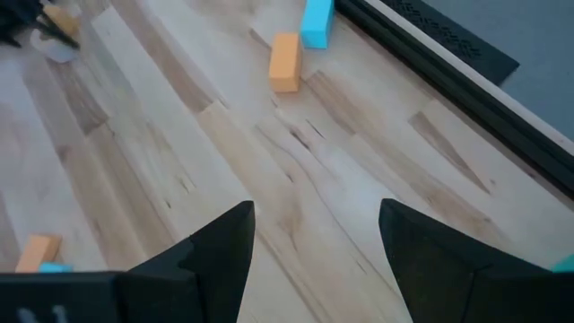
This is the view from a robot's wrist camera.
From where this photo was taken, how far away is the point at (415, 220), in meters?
About 0.085m.
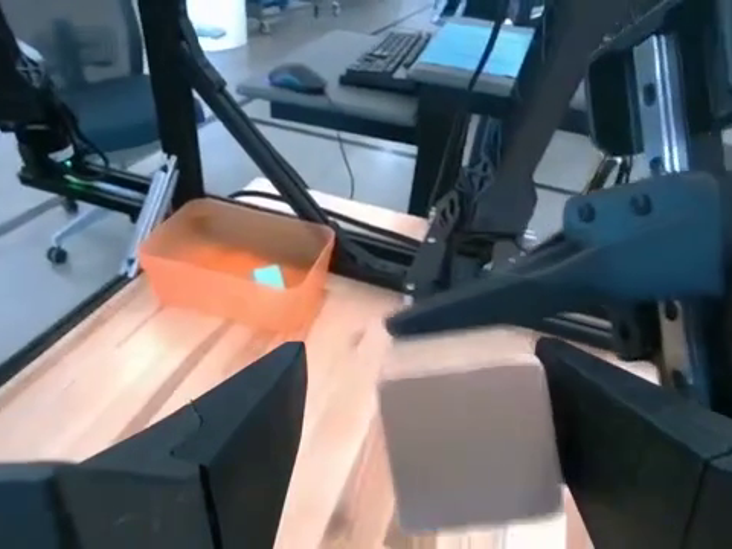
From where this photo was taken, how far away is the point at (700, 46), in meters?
About 0.126m.
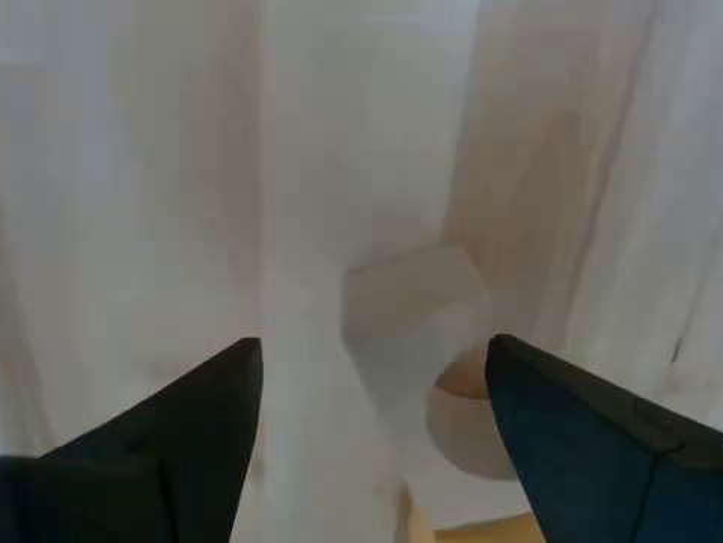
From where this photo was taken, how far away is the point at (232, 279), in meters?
About 0.125m.
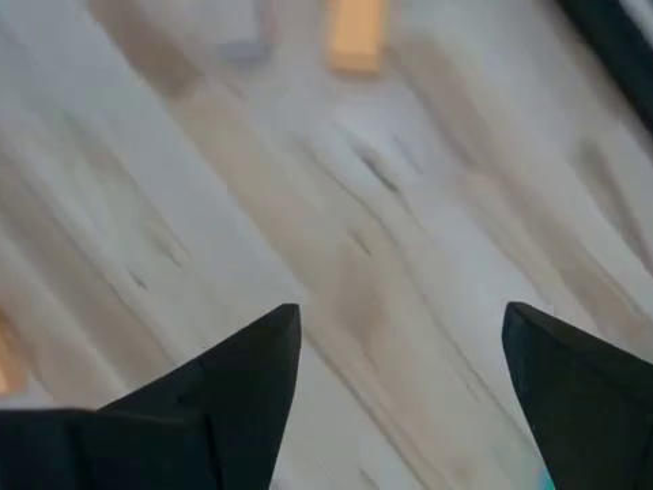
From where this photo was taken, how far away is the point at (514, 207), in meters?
About 0.266m.
